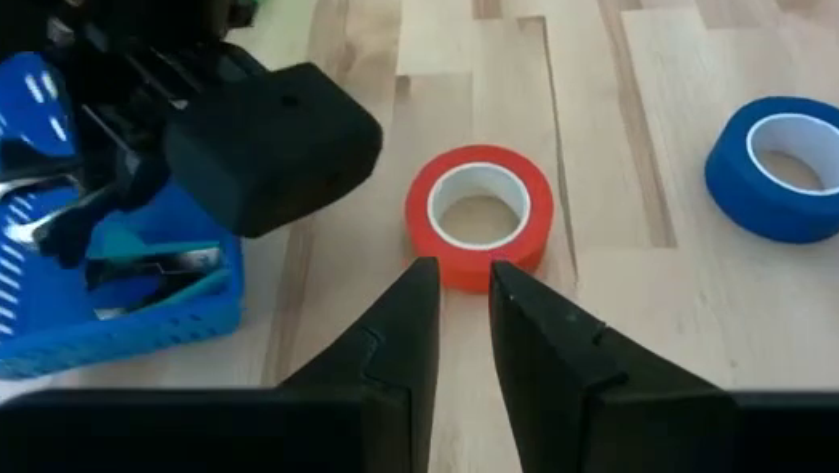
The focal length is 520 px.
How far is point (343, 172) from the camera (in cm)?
15.9
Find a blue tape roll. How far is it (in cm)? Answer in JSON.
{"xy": [798, 127], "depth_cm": 22.7}
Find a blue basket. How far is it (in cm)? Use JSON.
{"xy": [0, 321], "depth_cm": 22.0}
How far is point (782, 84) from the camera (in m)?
0.262
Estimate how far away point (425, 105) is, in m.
0.283
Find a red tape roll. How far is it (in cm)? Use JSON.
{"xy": [481, 170], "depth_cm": 23.1}
